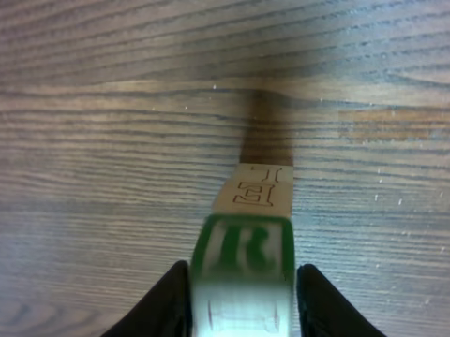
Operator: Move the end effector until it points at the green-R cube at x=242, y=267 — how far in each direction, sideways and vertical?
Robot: 0.3 centimeters left; 1.2 centimeters up
